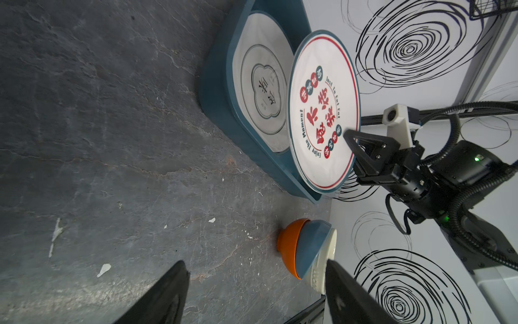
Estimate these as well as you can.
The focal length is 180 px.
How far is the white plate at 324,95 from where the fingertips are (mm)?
246 millimetres
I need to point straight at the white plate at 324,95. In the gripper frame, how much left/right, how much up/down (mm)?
right 103 millimetres, up 54 millimetres
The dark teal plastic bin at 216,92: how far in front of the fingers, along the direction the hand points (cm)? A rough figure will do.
13 centimetres
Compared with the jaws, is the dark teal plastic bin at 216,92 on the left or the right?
left
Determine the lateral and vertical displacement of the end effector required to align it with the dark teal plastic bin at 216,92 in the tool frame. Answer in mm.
left 38 millimetres, up 67 millimetres
